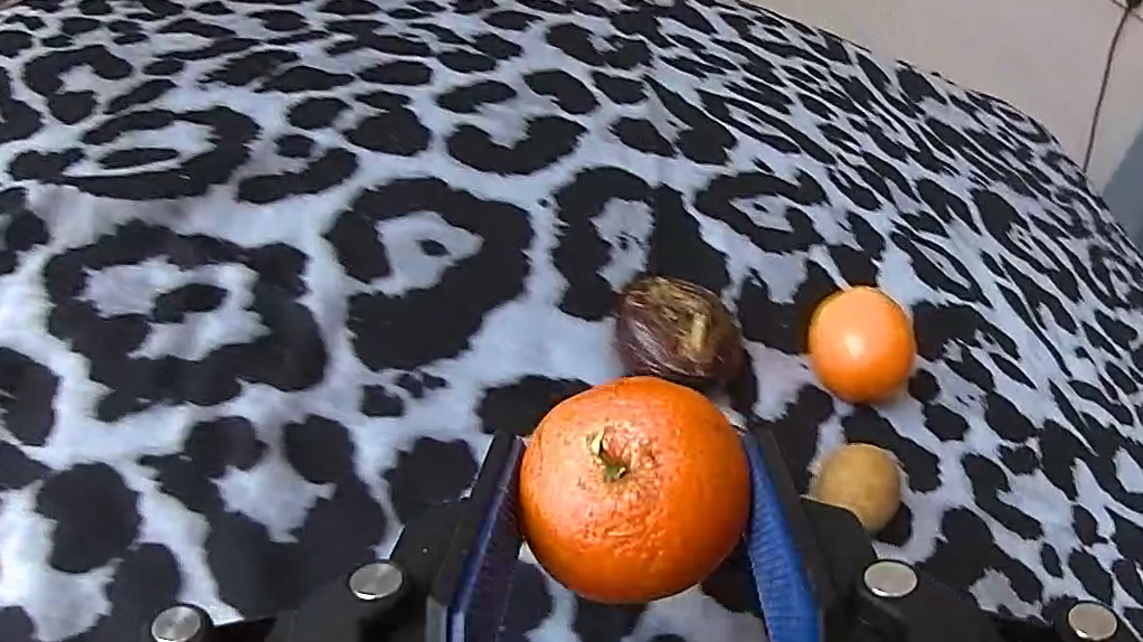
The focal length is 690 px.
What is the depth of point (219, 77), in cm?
24.3
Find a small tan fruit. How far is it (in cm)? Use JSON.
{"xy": [860, 475], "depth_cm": 18.3}
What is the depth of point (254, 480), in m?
0.148
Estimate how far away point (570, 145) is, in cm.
27.5
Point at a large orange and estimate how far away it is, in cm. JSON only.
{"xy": [636, 485], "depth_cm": 9.9}
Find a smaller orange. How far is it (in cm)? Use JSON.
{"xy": [860, 334], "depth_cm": 22.2}
